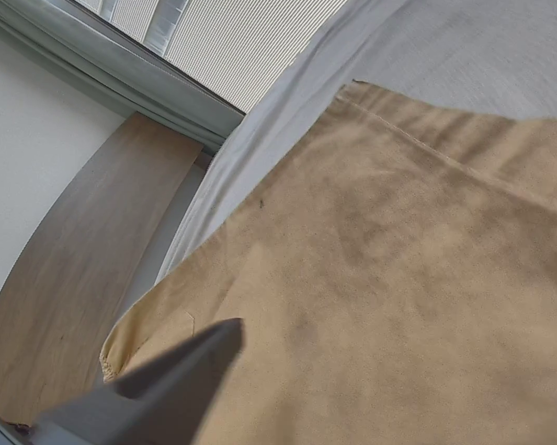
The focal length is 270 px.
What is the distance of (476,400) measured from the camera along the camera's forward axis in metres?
0.043

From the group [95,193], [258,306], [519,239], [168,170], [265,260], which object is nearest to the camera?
[519,239]

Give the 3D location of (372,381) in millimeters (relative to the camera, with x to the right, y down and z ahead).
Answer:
(25, 47, 71)

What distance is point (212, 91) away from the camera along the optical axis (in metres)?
1.188

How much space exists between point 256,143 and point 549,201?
0.478 metres

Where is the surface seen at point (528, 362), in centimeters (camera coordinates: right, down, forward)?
(4.8, 3.1, 3.7)

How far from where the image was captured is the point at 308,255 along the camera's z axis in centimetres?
14.2

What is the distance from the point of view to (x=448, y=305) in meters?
0.062

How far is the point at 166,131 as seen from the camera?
1.266 meters

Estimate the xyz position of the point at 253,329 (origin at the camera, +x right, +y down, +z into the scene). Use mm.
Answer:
(-15, 60, 151)

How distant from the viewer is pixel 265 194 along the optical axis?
9.75 inches

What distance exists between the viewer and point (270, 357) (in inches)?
4.84

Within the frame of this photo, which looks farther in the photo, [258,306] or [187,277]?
[187,277]

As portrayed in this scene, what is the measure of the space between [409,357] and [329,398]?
0.032 m

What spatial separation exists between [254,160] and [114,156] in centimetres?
95.0

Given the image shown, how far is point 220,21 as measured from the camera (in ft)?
3.011

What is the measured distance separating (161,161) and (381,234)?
1.260 m

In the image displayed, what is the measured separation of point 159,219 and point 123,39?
2.746 ft

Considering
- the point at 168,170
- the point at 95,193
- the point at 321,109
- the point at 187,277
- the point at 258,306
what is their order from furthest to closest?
1. the point at 168,170
2. the point at 95,193
3. the point at 187,277
4. the point at 321,109
5. the point at 258,306

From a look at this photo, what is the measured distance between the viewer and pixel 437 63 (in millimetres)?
120

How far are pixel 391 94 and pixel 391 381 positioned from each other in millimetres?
151

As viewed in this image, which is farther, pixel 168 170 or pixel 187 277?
pixel 168 170
